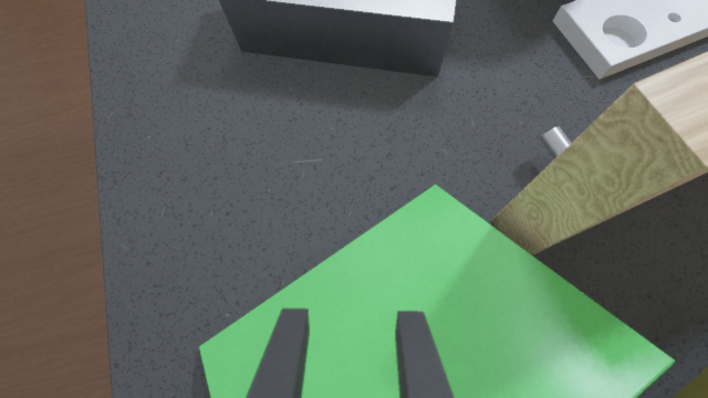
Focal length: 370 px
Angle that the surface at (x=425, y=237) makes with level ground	29 degrees
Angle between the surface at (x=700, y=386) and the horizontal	90 degrees
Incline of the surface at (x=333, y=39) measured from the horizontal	90 degrees
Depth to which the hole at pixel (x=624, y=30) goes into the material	10mm
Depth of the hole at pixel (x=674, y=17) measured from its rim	4mm
